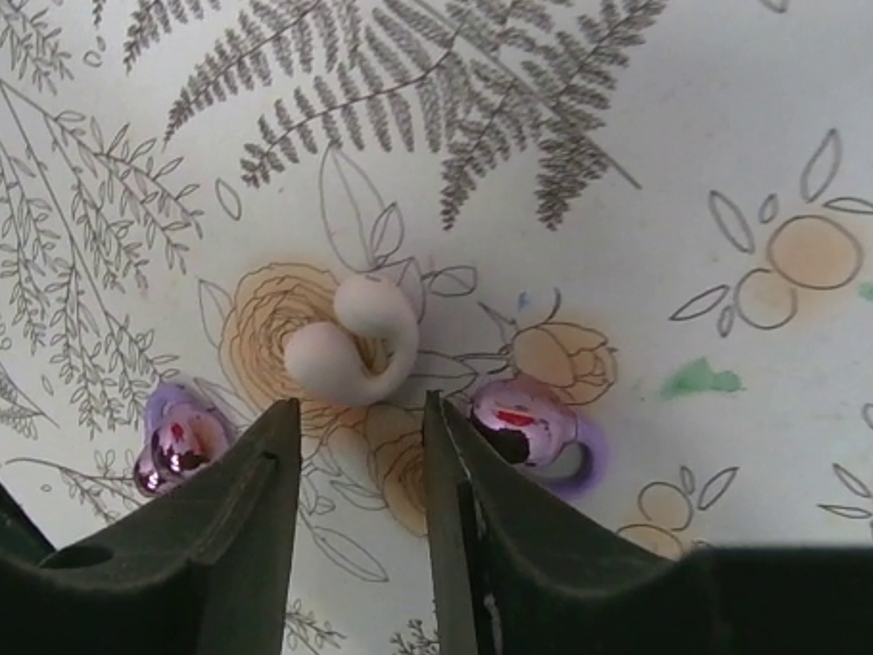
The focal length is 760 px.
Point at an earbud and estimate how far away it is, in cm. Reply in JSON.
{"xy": [323, 362], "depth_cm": 15.0}
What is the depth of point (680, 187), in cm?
12.1
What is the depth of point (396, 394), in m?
0.156
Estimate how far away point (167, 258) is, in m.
0.174
